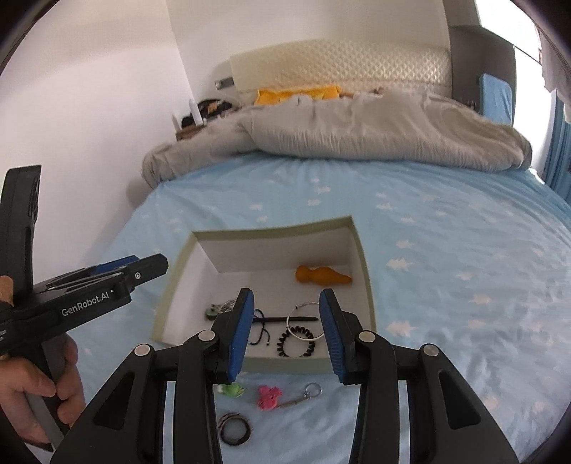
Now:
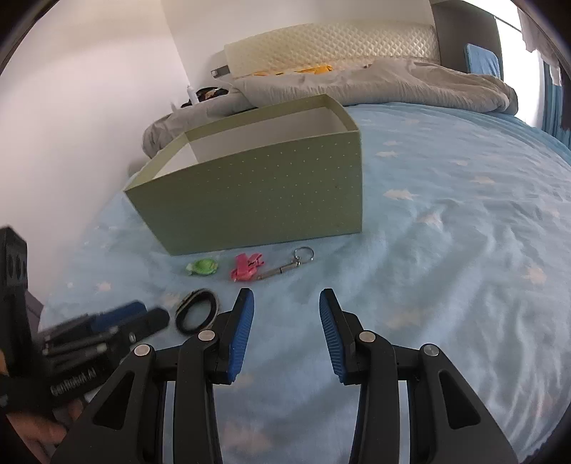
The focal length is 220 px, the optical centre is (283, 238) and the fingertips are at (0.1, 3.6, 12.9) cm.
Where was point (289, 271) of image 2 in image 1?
[302, 402]
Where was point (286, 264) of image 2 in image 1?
[300, 397]
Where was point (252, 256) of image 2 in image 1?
[273, 389]
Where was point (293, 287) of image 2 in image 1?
[305, 415]
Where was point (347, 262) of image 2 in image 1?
[345, 400]
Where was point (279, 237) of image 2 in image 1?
[293, 368]
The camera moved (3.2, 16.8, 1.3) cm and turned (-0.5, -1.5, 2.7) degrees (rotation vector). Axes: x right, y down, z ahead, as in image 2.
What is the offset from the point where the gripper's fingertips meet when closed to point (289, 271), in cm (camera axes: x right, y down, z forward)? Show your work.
Same point in image 1: (302, 402)
Lens distortion: too large to triangulate
Depth ≈ 19.9 cm
Right of the camera = (x - centre x) * depth / focal length = (289 - 283) * 19.9 / 220 = 0.5 cm
Down from the camera = (y - centre y) * depth / focal length = (271 - 238) * 19.9 / 220 = 3.0 cm
Offset = (right, down, depth) - fingertips = (0.5, 3.0, 19.9) - (0.1, 3.6, 12.9) = (0.4, -0.6, 7.0) cm
Between the fingers? no
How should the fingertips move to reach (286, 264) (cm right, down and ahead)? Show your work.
Same point in image 1: (300, 397)
Lens distortion: too large to triangulate
Depth ≈ 20.6 cm
Right of the camera = (x - centre x) * depth / focal length = (286 - 283) * 20.6 / 220 = 0.3 cm
Down from the camera = (y - centre y) * depth / focal length = (264 - 238) * 20.6 / 220 = 2.4 cm
Offset = (right, down, depth) - fingertips = (0.3, 2.4, 20.6) - (0.1, 3.6, 12.9) = (0.2, -1.2, 7.7) cm
Between the fingers? no
